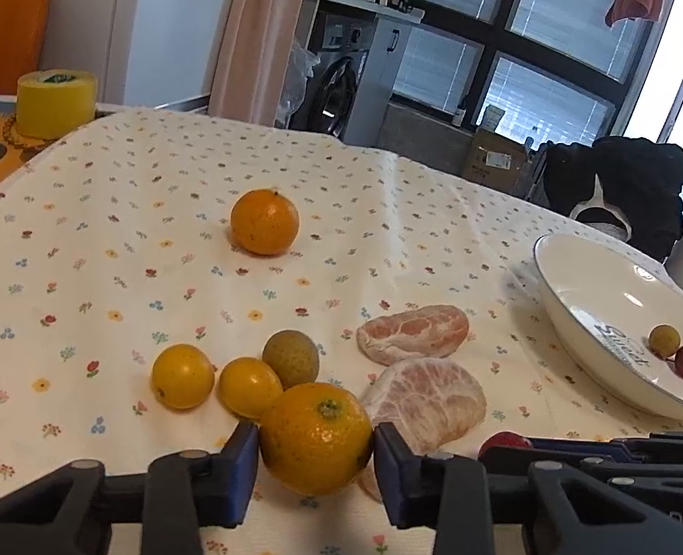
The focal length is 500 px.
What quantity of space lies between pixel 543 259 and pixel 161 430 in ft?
0.951

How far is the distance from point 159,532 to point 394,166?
19.26 inches

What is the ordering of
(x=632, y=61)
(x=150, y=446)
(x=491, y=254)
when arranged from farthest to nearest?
1. (x=632, y=61)
2. (x=491, y=254)
3. (x=150, y=446)

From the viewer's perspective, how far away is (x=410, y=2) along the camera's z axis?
8.310 ft

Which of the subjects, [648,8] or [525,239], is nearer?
[525,239]

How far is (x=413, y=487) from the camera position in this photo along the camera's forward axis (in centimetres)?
10.1

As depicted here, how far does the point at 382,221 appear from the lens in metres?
0.364

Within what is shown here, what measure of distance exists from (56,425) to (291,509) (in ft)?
0.313

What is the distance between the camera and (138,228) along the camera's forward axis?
28.6cm

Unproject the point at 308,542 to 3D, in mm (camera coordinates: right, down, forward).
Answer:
(-11, 92, 155)

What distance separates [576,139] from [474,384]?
2.817m

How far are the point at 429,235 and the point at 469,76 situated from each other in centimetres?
260.6

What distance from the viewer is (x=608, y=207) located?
1146 mm

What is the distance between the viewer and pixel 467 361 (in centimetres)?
26.5

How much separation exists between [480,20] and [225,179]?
2.648m

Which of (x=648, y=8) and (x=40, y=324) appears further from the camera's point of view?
(x=648, y=8)

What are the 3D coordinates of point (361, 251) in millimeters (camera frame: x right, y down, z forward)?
(13, -17, 326)

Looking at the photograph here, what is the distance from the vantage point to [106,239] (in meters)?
0.246

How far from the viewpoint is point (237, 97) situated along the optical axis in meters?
1.182

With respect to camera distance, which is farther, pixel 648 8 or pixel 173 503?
pixel 648 8

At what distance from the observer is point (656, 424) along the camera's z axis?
0.266 meters

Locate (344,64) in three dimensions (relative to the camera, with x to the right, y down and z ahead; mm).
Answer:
(19, -838, 1828)

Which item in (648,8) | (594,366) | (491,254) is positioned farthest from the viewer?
(648,8)
